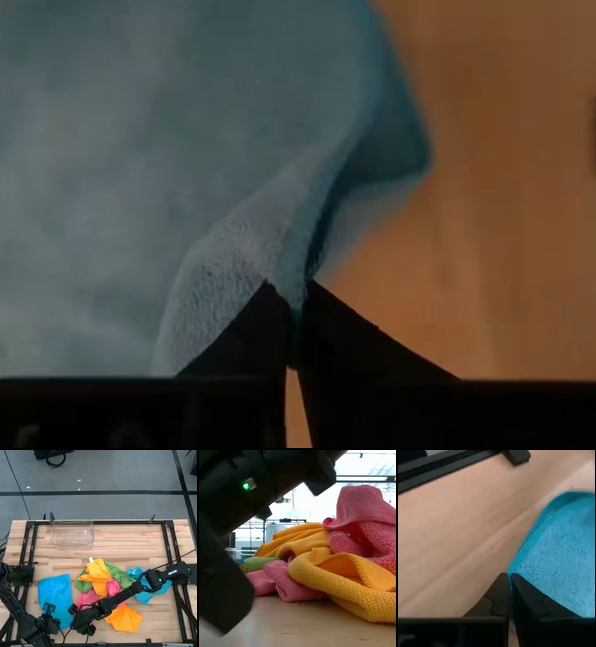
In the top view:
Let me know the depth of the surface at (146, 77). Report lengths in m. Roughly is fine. roughly 0.14 meters
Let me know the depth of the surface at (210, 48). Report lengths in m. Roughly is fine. roughly 0.14 meters
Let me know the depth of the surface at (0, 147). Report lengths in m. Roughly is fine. roughly 0.16 meters
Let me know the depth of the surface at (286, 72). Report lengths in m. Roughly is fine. roughly 0.14 meters
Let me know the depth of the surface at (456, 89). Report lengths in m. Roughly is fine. roughly 0.13 meters
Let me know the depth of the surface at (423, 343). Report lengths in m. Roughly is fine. roughly 0.16 meters
